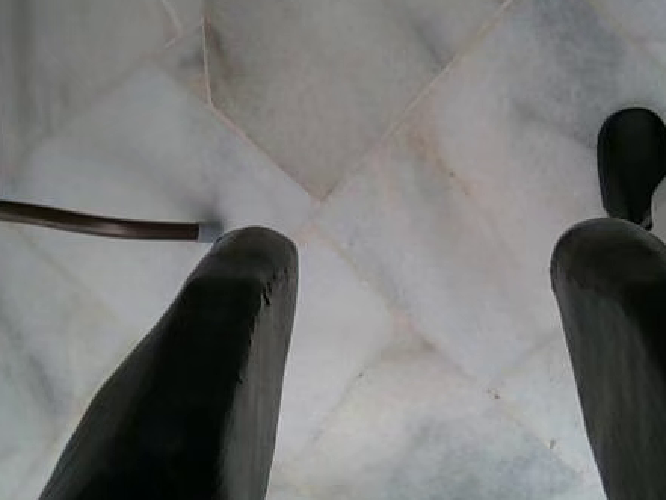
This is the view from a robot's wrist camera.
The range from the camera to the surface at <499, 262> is 0.620 m.
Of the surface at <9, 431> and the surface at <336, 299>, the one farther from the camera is the surface at <9, 431>.
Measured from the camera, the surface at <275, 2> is 0.631 m away.
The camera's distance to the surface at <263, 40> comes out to 0.643 m.
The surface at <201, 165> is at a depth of 0.694 m.
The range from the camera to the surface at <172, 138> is 0.697 m.
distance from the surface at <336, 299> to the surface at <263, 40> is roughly 0.289 m
